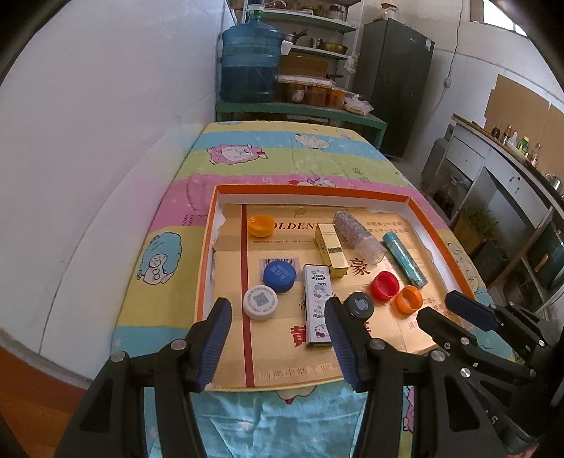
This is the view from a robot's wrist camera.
distance camera pixel (217, 109)
Reply in plain English.
Close to 760 mm.
Of pixel (159, 365) and pixel (212, 345), which sits deeper in the scene? Reply in plain English.
pixel (212, 345)
Pixel (336, 335) vs pixel (362, 364), which is nearer the lens? Reply in plain English.
Going with pixel (362, 364).
Need depth of pixel (144, 103) from the camera. Reply in plain English.
Around 199 mm.
How long would a straight line from pixel (182, 102) to pixel (362, 364) be? Reply in plain English.
Straight line: 497 mm.
Using depth, how far is pixel (212, 345) from pixel (144, 103)? Reply in plain English.
299 mm or so.
how far pixel (336, 335) from pixel (217, 109)
Reply in plain English.
Straight line: 955 mm.
Need depth of pixel (182, 102) from the camera. Reply in plain English.
343 mm, roughly.
